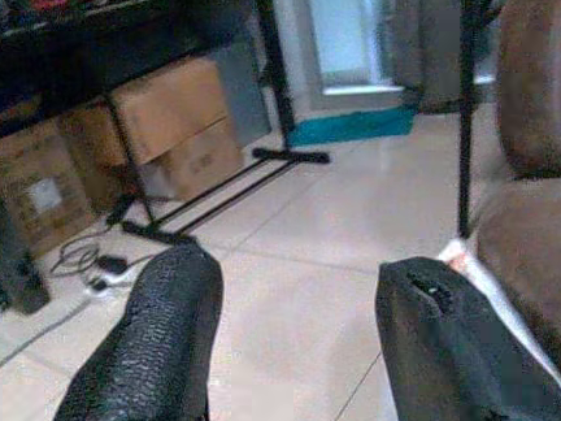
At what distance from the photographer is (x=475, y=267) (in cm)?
55.7

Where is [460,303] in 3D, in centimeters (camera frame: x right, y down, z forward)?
(2.6, 1.3, 7.6)

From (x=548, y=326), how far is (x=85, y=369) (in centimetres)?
52.5

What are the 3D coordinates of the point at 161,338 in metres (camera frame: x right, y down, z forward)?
(-0.015, 0.016, 0.065)

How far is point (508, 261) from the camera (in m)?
0.574

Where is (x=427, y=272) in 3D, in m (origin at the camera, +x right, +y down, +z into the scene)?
(0.025, 0.010, 0.088)

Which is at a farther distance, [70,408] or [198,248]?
[198,248]

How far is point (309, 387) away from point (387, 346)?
0.906 meters

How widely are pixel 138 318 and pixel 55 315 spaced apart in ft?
4.607

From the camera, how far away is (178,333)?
0.066 metres

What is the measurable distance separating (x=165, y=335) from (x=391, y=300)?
1.61 inches

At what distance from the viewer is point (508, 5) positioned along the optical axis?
0.682 m

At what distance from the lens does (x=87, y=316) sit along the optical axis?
129.0cm

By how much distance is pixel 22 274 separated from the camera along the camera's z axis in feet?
4.410

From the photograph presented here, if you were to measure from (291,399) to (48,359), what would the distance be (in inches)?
23.55

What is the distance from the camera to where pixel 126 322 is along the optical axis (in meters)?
0.069

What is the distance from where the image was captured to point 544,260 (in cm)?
53.6

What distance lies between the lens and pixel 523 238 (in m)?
0.580

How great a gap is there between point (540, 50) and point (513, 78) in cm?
4.1
